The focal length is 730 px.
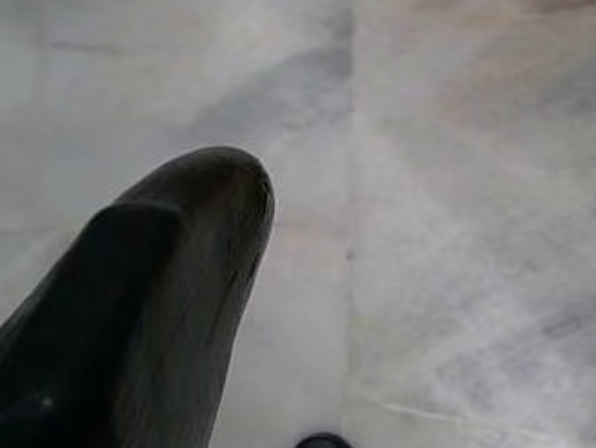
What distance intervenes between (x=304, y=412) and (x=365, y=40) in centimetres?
37.3

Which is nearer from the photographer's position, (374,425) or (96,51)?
(374,425)

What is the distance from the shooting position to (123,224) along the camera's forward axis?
0.073 meters

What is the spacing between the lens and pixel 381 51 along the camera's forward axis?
0.738 meters

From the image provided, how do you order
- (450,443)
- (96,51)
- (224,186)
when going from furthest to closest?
(96,51) > (450,443) > (224,186)

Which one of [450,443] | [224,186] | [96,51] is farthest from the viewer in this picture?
[96,51]

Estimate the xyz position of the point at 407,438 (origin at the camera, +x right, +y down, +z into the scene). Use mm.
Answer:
(102, 196, 671)

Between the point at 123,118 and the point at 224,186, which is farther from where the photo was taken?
the point at 123,118

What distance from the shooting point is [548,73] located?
2.349ft

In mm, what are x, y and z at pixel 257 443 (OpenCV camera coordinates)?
(-35, 200, 689)

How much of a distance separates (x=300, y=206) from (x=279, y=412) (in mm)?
195

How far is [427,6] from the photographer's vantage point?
740 millimetres

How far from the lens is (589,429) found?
654mm

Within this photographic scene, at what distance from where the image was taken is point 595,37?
0.717m

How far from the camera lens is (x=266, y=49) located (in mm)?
754

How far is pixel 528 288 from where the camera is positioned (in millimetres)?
682

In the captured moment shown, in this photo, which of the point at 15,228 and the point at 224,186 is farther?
the point at 15,228

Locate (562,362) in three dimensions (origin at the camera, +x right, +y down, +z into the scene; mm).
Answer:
(250, 131, 666)

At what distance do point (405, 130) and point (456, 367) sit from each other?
0.236m

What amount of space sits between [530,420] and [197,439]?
0.641m

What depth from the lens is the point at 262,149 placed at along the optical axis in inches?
29.05

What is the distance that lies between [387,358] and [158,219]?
0.632 meters

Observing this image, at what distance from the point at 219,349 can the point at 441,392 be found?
621mm
